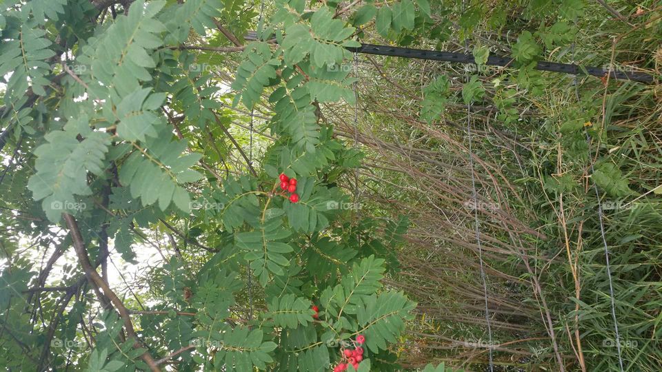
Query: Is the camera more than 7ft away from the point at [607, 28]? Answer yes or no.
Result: Yes.
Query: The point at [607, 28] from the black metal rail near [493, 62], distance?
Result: 2.2ft.
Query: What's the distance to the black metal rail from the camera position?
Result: 7.6ft.
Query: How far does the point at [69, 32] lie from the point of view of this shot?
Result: 6.6ft.
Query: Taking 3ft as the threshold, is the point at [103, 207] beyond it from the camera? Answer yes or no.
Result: Yes.
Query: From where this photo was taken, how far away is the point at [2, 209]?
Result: 7.2ft.
